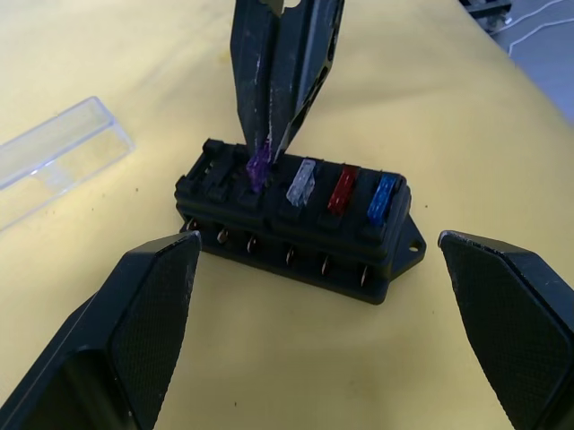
### From where this photo was taken, how far away is the point at (308, 66), in inches? A rough figure will do. Answer in JSON.
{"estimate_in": 5}

### what depth is the point at (140, 123) at
Give it in inches. A rough figure will do. Answer in JSON.
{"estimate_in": 9}

### Checking: how far is the point at (213, 176) from my camera right now, in inches? A rough figure will do. Answer in JSON.
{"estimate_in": 6}

### What's the camera's distance to the point at (353, 315), in inches? A rough figure will do. Answer in JSON.
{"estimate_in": 5}

